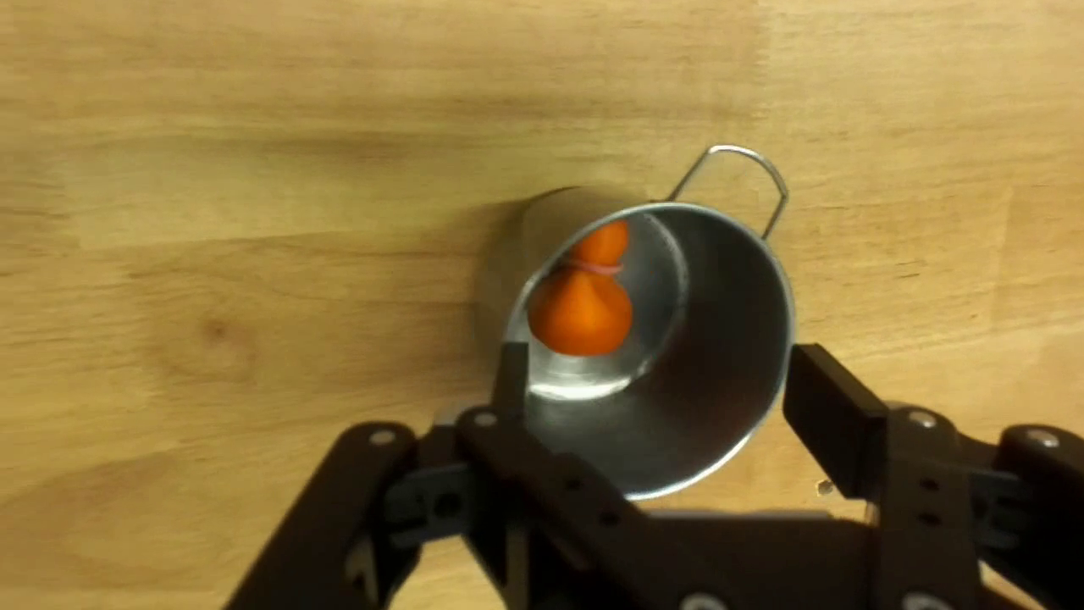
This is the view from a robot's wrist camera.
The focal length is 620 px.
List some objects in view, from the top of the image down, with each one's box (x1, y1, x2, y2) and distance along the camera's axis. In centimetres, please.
orange object: [568, 220, 629, 266], 20.8 cm
orange object: [528, 268, 632, 356], 21.2 cm

